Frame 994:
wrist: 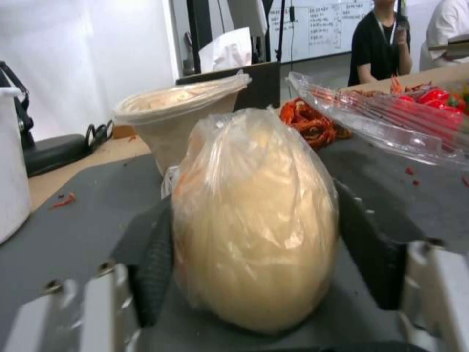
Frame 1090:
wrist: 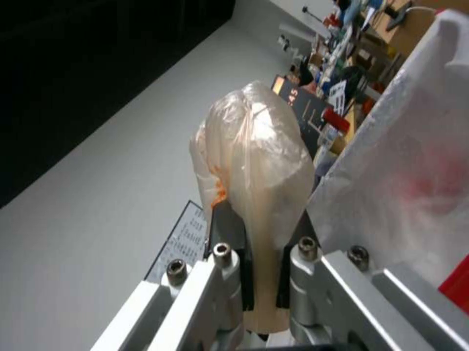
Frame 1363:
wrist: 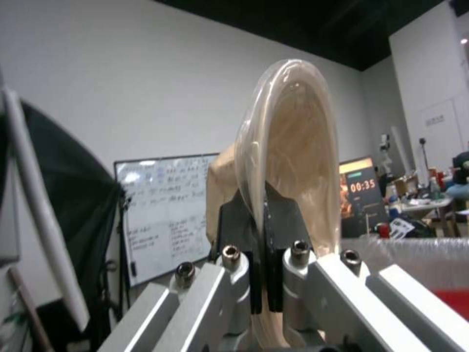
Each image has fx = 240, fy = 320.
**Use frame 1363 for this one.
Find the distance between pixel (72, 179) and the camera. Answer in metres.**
0.983 metres

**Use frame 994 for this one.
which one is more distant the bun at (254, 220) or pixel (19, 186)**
Pixel (19, 186)

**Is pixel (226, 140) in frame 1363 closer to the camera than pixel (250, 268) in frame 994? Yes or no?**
No

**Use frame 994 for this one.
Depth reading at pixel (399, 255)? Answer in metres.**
0.085 metres

